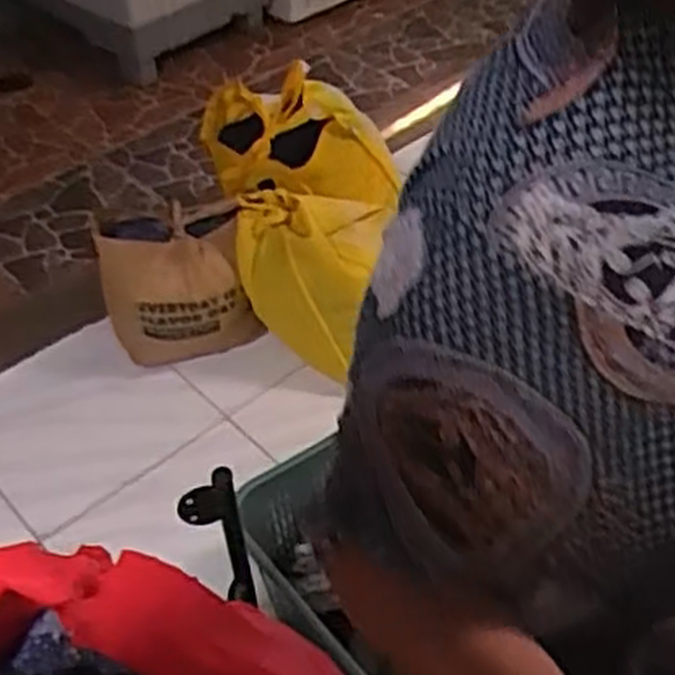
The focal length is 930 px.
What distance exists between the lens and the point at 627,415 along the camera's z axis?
34.6 centimetres

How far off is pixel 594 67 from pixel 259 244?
1527 mm

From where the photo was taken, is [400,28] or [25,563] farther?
[400,28]

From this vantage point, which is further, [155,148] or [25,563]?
[155,148]

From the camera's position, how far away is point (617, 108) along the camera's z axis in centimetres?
28.9

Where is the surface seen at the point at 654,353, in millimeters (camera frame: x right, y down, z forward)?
(110, 6, 323)

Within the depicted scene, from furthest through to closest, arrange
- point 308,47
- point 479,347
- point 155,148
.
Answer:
point 308,47 → point 155,148 → point 479,347

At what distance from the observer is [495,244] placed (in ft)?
0.97

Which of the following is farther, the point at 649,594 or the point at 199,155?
the point at 199,155

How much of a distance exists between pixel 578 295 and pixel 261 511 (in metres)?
1.04

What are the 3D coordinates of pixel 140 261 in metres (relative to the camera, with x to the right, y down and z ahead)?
(-0.376, -0.146, 1.784)

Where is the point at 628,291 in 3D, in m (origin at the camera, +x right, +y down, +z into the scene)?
(0.095, -0.015, 0.303)

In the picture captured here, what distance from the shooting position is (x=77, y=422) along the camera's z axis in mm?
1786

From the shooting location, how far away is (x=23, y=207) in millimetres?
2325

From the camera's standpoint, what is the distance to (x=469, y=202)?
301mm

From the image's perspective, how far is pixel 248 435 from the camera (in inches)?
71.76

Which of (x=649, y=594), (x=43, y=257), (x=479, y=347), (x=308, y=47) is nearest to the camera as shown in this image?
(x=479, y=347)

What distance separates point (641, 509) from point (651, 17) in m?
0.19

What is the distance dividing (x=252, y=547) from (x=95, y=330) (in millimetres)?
866

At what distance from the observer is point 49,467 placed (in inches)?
68.86

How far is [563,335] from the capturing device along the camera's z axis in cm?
31.7

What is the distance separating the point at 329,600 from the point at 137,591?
0.79 m

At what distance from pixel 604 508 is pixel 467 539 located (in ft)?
0.18
